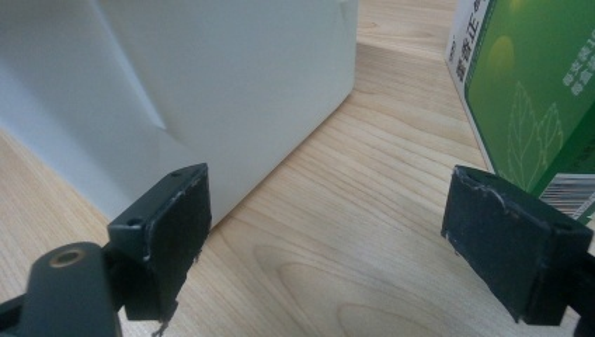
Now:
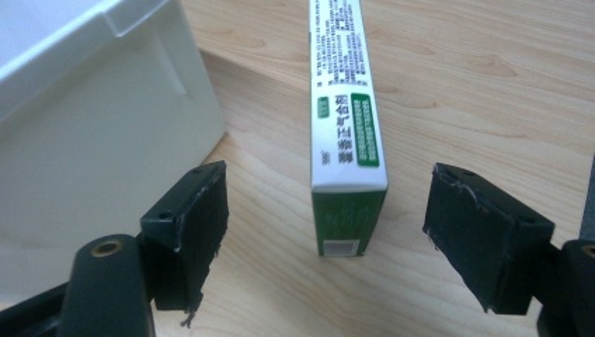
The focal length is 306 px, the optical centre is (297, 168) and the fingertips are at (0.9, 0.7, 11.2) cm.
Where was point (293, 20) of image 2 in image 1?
[405, 7]
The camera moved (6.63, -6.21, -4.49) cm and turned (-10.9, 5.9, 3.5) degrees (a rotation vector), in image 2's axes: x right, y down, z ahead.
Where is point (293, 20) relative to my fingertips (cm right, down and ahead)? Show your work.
Same point in image 1: (405, 7)
Lens distortion: small
Corrected for the turn = (405, 7) rotated by (10.9, -5.9, -3.5) degrees = (370, -76)
Shift in y = -76 - 20 = -96 px
Pixels from centre = -76 - 168 = -244 px
Depth = (focal length * move down - pixels from centre * move ahead) / shift = (306 * (-6.21) - (-244) * (-4.49)) / (-96) = (-1900.26 - 1095.56) / (-96) = -2995.82 / (-96) = 31.2 cm
Right of the camera ~ -0.3 cm
Down from the camera ~ -15.2 cm
From the fingertips = (right, down, depth) - fingertips = (-0.3, -15.2, 31.2) - (0.9, 0.7, 11.2) = (-1.2, -15.9, 20.0) cm
Is that point where the fingertips would close? no
